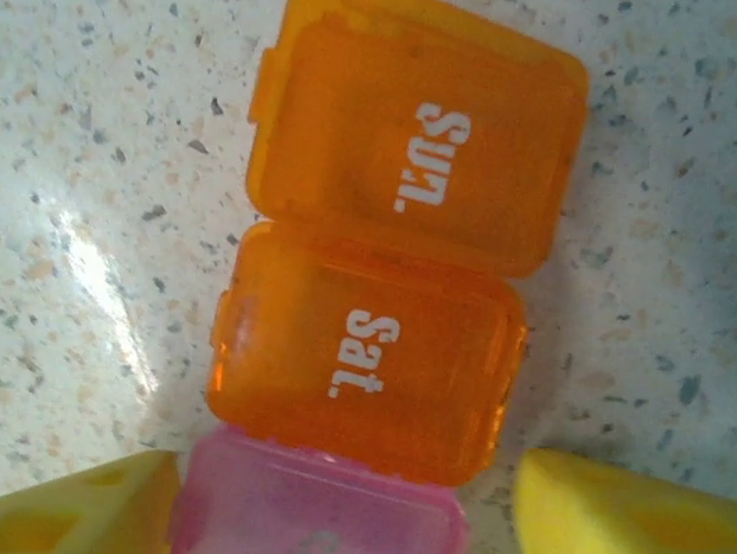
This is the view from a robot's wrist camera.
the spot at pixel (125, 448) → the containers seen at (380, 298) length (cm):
6
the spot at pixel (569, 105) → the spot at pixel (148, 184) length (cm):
7
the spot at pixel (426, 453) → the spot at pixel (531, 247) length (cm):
3
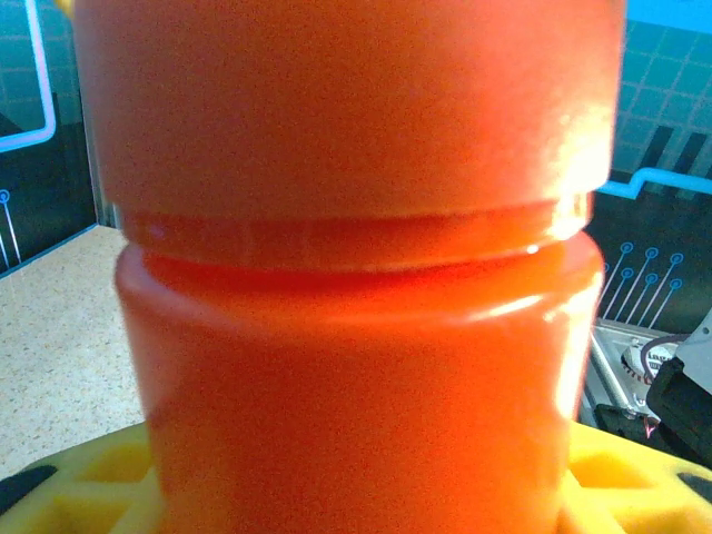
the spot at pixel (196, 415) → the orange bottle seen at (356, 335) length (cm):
2
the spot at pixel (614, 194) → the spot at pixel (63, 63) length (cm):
78
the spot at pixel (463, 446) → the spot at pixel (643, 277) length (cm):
73
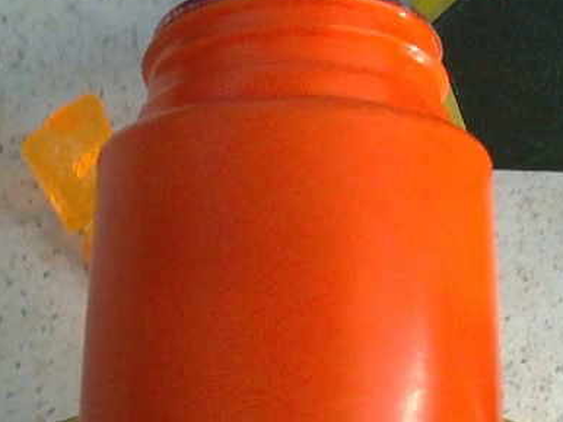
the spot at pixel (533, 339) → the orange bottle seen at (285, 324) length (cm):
24
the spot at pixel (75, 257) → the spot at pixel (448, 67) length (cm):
14
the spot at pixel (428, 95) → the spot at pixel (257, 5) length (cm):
2
